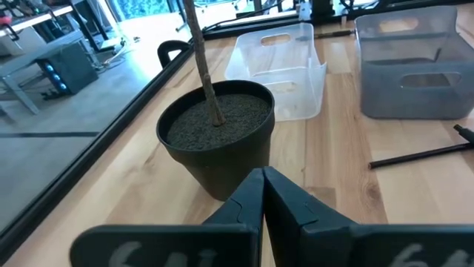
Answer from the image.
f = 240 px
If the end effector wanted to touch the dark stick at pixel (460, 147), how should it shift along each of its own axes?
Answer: right 23.9 cm / down 4.9 cm / forward 15.1 cm
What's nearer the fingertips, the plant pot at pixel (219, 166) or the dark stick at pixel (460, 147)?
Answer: plant pot
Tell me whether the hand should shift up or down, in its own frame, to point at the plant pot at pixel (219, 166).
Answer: down
